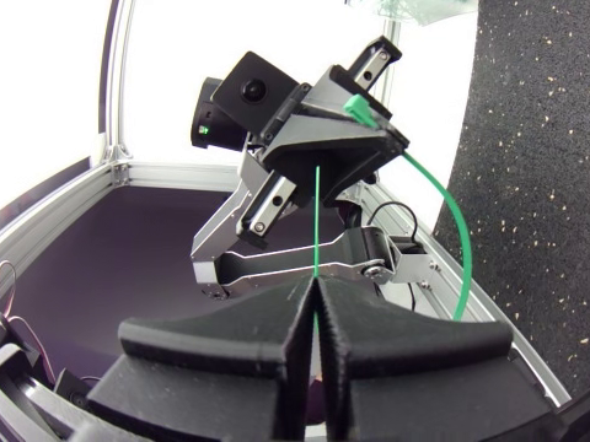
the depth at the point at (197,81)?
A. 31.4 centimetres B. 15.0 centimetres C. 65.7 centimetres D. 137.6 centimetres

C. 65.7 centimetres

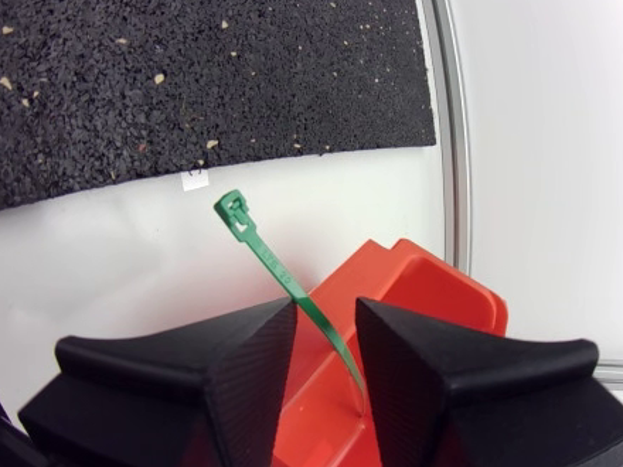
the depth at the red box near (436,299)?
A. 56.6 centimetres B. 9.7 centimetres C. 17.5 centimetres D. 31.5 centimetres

C. 17.5 centimetres

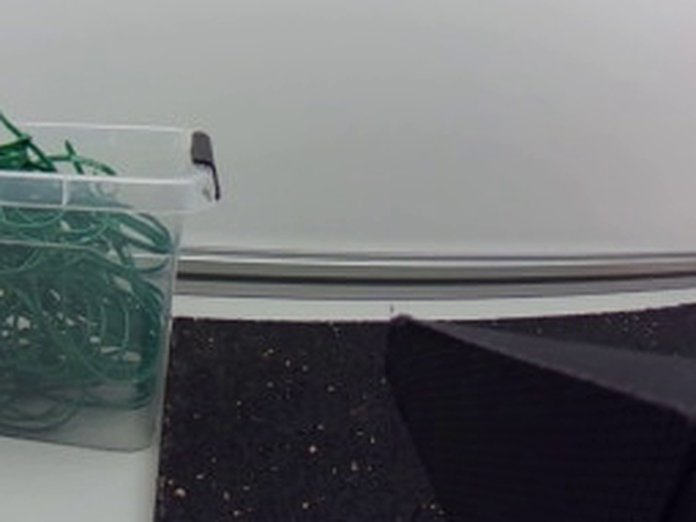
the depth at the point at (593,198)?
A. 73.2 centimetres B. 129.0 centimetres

A. 73.2 centimetres

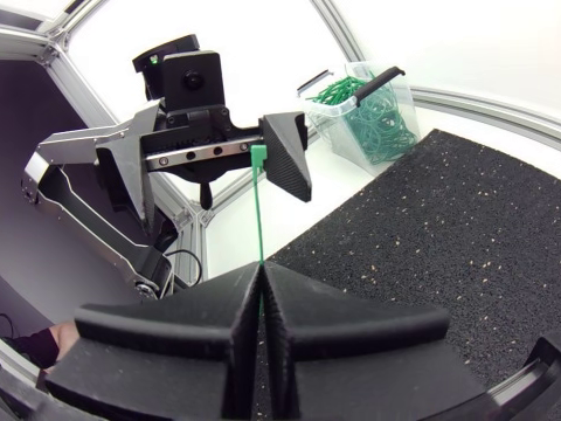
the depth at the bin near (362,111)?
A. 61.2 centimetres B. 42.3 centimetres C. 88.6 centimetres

B. 42.3 centimetres

